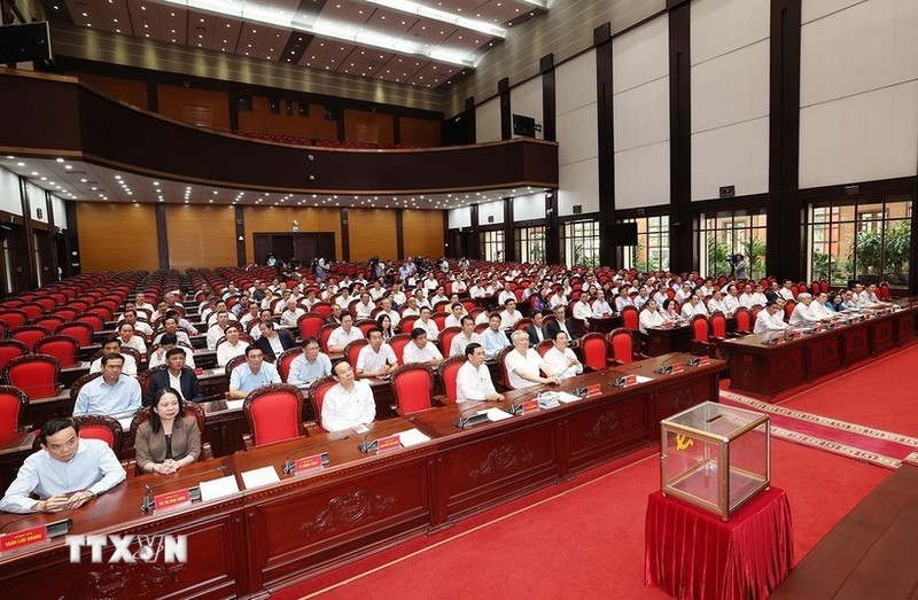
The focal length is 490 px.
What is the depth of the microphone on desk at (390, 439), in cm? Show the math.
Edges: (357, 448), (422, 435)
Physical size ≈ 42.7 cm
Apparent size = √((422 - 357)² + (448 - 435)²) = 66 px
Distance = focal length × physical size / apparent size = 490 × 42.7 / 66 = 317.0 cm
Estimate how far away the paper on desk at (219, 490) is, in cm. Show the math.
Edges: (200, 492), (237, 484)
Physical size ≈ 21.3 cm
Apparent size = √((237 - 200)² + (492 - 484)²) = 38 px
Distance = focal length × physical size / apparent size = 490 × 21.3 / 38 = 274.7 cm
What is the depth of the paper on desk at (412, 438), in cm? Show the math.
Edges: (401, 445), (429, 437)
Physical size ≈ 19.9 cm
Apparent size = √((429 - 401)² + (445 - 437)²) = 29 px
Distance = focal length × physical size / apparent size = 490 × 19.9 / 29 = 336.2 cm
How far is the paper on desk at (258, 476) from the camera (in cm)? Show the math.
Edges: (242, 481), (277, 473)
Physical size ≈ 20.8 cm
Apparent size = √((277 - 242)² + (481 - 473)²) = 36 px
Distance = focal length × physical size / apparent size = 490 × 20.8 / 36 = 283.1 cm
